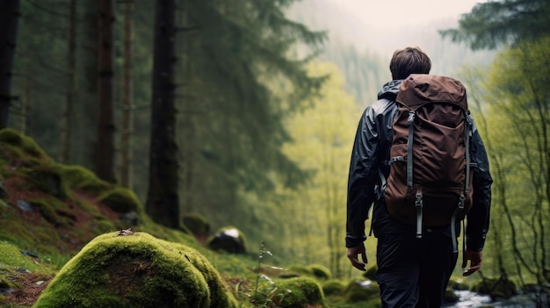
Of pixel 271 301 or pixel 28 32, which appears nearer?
pixel 271 301

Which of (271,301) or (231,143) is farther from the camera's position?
(231,143)

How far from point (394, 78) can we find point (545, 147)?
4.50 m

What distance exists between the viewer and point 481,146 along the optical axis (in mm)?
3004

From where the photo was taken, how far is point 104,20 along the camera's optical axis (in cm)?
1002

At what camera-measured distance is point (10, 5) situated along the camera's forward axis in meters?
7.52

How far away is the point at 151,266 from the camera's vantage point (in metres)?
2.86

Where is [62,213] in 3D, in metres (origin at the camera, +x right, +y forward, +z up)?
(-3.36, 7.52, -0.95)

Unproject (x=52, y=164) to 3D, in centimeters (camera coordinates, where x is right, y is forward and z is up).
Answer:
(-381, 812, -18)

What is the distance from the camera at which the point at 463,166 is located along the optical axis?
2740 mm

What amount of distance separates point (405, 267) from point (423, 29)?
17.6 metres

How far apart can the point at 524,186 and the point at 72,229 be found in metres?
7.24

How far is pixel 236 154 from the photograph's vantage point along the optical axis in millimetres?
18922

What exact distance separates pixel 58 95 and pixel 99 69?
10.0m

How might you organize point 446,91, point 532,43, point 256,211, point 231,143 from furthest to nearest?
point 256,211 → point 231,143 → point 532,43 → point 446,91

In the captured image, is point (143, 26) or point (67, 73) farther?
point (143, 26)

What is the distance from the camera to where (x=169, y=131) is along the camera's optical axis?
411 inches

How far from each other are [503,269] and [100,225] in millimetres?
6713

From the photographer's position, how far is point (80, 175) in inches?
389

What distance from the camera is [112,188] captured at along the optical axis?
9.95 metres

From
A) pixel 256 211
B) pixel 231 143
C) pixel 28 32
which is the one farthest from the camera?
pixel 256 211

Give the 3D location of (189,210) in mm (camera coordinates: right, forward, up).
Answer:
(-2994, 16594, -1965)

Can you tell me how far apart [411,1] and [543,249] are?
38.4 feet
